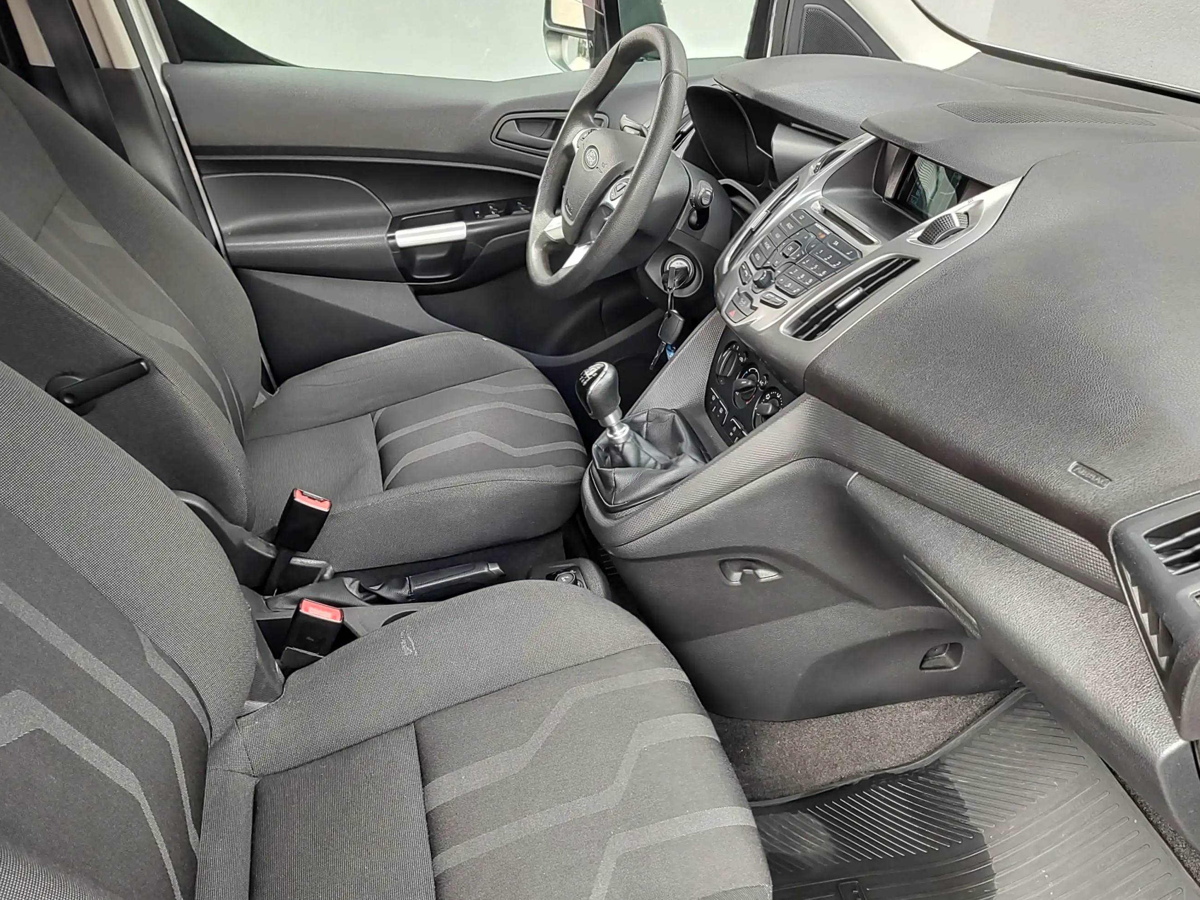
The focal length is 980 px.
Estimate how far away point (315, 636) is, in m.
1.002
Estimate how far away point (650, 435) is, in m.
1.056
